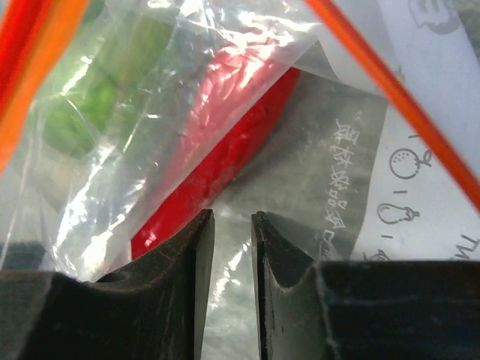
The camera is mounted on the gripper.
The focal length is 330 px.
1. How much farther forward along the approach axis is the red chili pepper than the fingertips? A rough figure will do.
2 cm.
